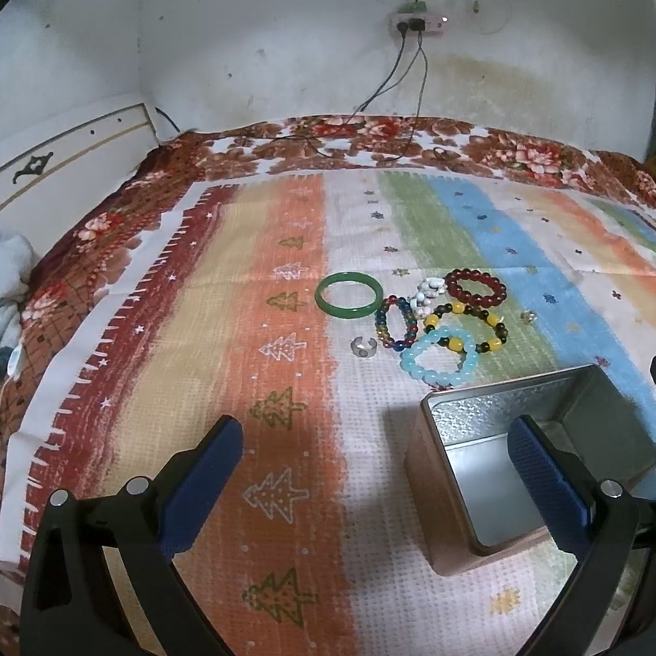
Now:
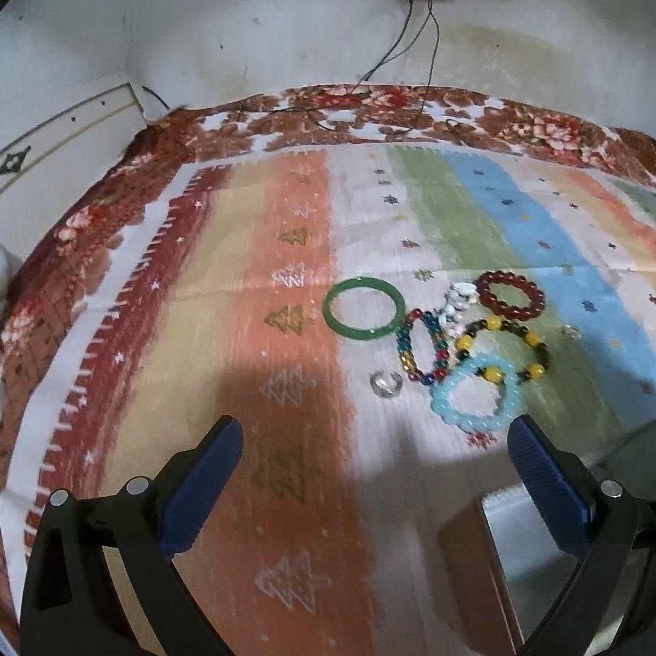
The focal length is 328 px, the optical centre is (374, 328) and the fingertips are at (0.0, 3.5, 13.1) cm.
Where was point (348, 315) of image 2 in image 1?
[336, 300]
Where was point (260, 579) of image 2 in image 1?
[247, 493]
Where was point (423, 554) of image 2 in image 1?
[389, 474]
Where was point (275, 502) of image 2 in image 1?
[266, 429]
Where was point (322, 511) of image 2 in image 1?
[305, 436]
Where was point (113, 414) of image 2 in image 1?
[131, 370]
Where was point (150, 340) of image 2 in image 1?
[167, 316]
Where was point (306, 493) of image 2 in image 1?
[293, 422]
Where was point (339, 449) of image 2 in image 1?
[322, 390]
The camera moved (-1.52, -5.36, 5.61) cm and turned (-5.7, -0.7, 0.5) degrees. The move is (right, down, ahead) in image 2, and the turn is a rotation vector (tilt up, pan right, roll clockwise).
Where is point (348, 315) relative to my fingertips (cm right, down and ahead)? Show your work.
In image 1: (336, 300)
Lens distortion: small
With the camera's turn undone = (336, 300) rotated by (5.7, 0.7, -0.5) degrees = (339, 267)
Parallax in y = 267 - 315 = -48 px
Pixels from centre = 267 - 328 = -61 px
Depth = (focal length × move down - pixels from centre × move ahead) / parallax = (328 × (-5.36) - (-61) × 5.61) / (-48) = (-1758.08 - (-342.21)) / (-48) = -1415.87 / (-48) = 29.5 cm
Right of the camera = (x - centre x) × depth / focal length = (348 - 374) × 29.5 / 328 = -2.3 cm
Down from the camera = (y - centre y) × depth / focal length = (315 - 328) × 29.5 / 328 = -1.2 cm
Offset = (right, down, depth) - fingertips = (-2.3, -1.2, 29.5) - (0.0, 3.5, 13.1) = (-2.3, -4.7, 16.4) cm
Between the fingers? no
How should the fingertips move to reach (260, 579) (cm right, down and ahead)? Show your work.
In image 1: (247, 493)
Lens distortion: too large to triangulate
Depth by eye ≈ 13.8 cm
Right of the camera ≈ -6.5 cm
Down from the camera ≈ 14.3 cm
Offset = (right, down, depth) - fingertips = (-6.5, 14.3, 13.8) - (0.0, 3.5, 13.1) = (-6.5, 10.8, 0.7) cm
Between the fingers? no
